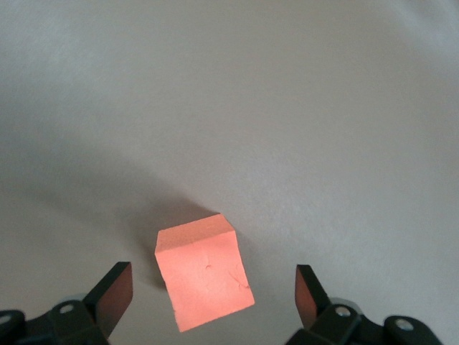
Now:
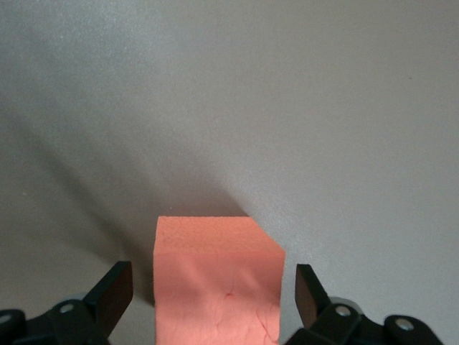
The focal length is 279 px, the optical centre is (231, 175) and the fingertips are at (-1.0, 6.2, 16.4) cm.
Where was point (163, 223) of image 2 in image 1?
[161, 234]
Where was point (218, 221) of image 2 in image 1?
[198, 222]
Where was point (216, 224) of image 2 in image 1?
[196, 225]
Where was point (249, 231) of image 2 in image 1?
[217, 223]
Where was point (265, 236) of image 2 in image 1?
[226, 223]
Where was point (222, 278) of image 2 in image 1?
[201, 257]
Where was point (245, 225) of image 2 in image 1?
[216, 220]
